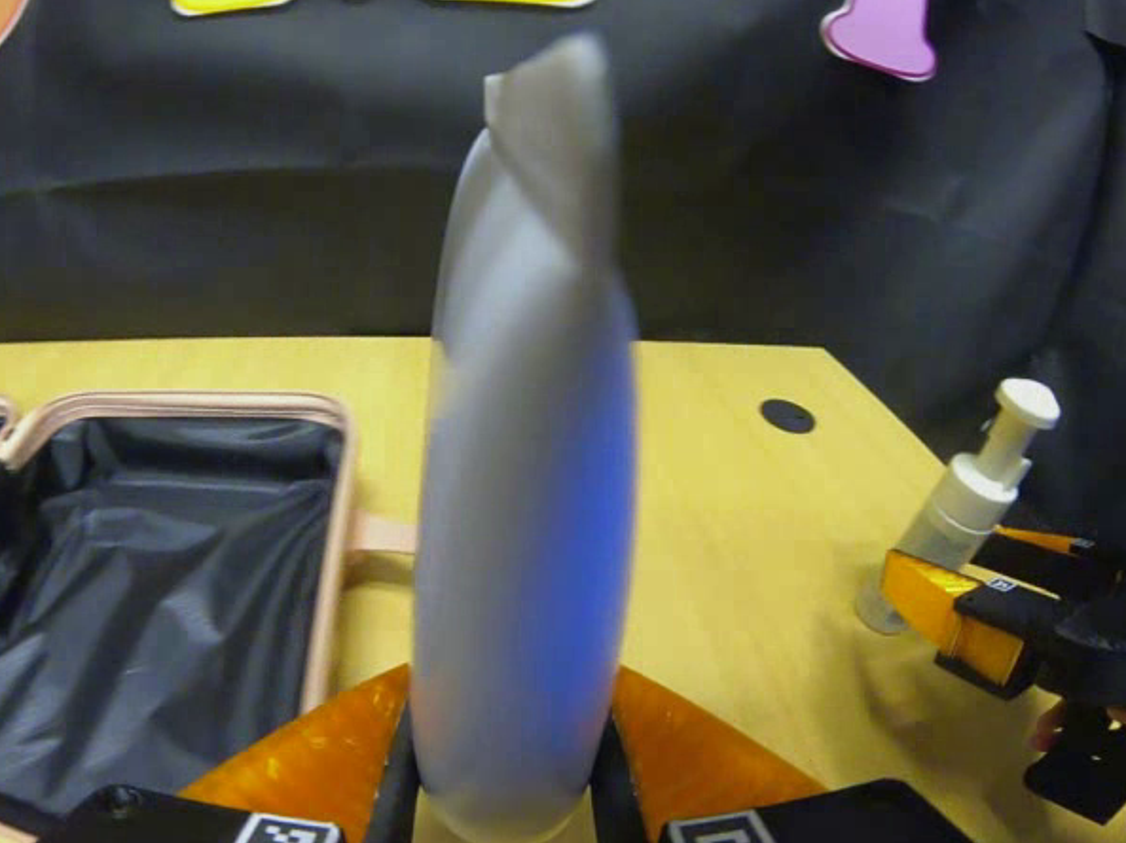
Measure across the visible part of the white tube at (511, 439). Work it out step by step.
Real size ≈ 2.7 cm
Edge pixels: (427, 433), (637, 449)
Size in pixels = √((637 − 427)² + (449 − 433)²) = 211 px
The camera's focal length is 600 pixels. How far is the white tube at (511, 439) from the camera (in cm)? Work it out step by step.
Depth = focal length × real size ÷ size in pixels = 600 × 2.7 ÷ 211 = 7.7 cm
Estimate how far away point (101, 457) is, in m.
0.32
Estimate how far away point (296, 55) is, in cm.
37.6
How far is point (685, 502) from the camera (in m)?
0.39
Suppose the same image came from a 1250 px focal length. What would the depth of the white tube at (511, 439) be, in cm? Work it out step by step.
Depth = focal length × real size ÷ size in pixels = 1250 × 2.7 ÷ 211 = 16.0 cm
